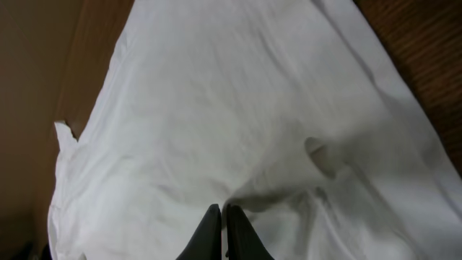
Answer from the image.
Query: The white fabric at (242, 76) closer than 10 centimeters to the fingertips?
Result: yes
